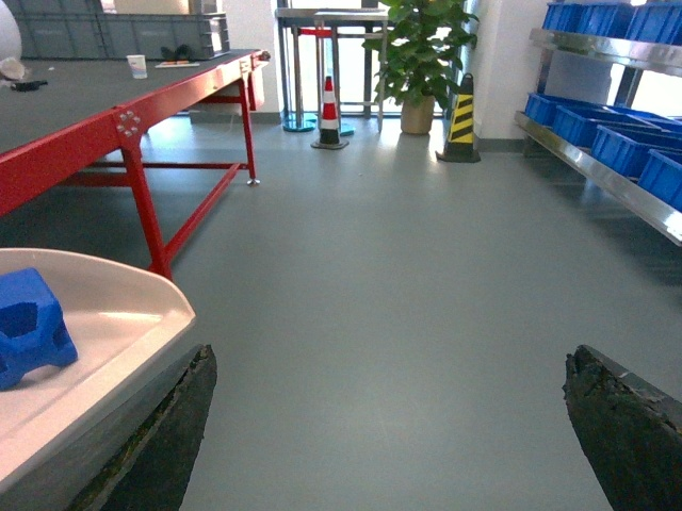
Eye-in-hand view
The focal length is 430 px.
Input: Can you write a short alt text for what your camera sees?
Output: A workshop with a grey floor, a red-framed table on the left, blue bins on metal shelves on the right, and a plant at the back.
Input: If I'm looking through this camera, how far away is the tray near (117, 319) (centimeters)? Just the number.
Output: 30.3
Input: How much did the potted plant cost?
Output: I can't tell the plant's price from a photo.
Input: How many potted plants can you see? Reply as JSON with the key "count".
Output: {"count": 1}
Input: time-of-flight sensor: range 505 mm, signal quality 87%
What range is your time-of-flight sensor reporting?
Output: 505 mm
